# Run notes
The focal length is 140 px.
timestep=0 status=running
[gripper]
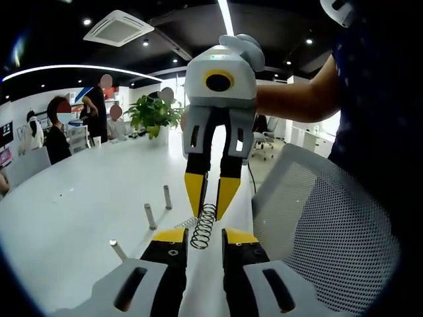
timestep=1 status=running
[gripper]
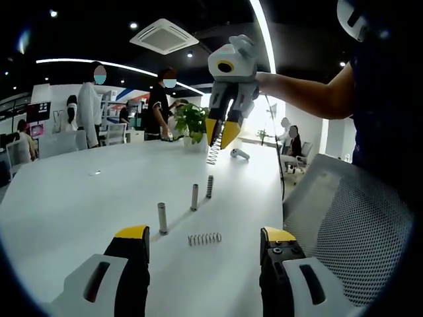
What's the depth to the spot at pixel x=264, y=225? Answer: 253 mm.
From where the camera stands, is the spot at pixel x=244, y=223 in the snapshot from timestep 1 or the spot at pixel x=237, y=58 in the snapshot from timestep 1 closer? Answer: The spot at pixel x=237, y=58 in the snapshot from timestep 1.
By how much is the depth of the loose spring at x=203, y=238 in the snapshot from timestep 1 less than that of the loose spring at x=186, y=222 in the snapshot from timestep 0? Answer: 54 mm.
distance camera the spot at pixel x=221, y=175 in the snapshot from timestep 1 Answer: 530 mm.
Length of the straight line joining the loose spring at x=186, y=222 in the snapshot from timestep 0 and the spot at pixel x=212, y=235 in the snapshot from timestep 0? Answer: 61 mm.
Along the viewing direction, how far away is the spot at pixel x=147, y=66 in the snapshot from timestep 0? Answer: 3801 mm.
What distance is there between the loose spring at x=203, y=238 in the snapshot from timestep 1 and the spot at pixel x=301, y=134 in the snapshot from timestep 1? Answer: 5058 mm.
